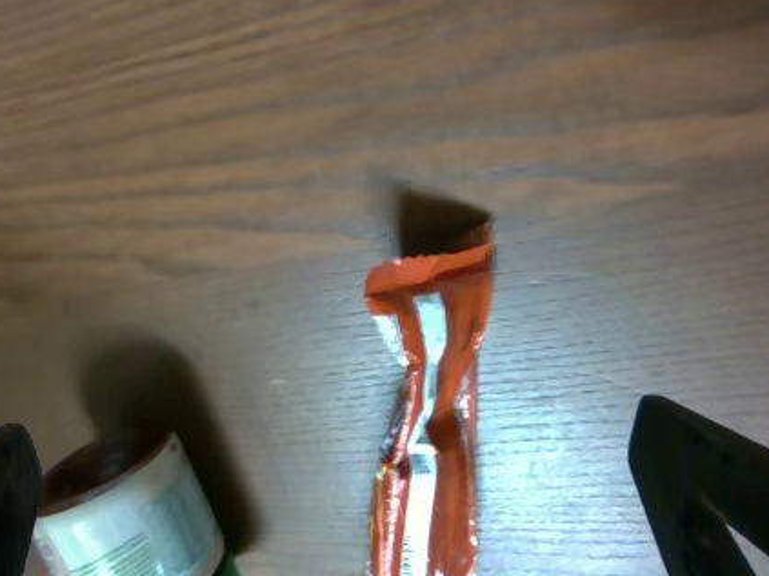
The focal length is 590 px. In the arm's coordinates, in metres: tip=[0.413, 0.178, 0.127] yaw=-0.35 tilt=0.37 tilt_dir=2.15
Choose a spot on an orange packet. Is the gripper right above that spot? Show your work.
Orange packet: at (426, 291)
Going straight down, the gripper lands at: (420, 279)
Offset right in the picture ≈ 0.003 m
Offset up in the picture ≈ -0.004 m
Picture right, in the arm's axes = (cos(yaw), sin(yaw)) = (cos(-0.35), sin(-0.35)) = (0.939, -0.343)
Picture up, in the arm's axes = (-sin(yaw), cos(yaw)) = (0.343, 0.939)
Move = offset right * picture right + offset up * picture up = 0.003 * (0.939, -0.343) + (-0.004) * (0.343, 0.939) = (0.001, -0.005) m
Goal = tip + move = (0.413, 0.178) + (0.001, -0.005) = (0.414, 0.173) m
Length of the move = sqrt(0.001^2 + (-0.005)^2) = 0.005 m
Lined up (within 0.02 m)? 0.005 < 0.02, so yes
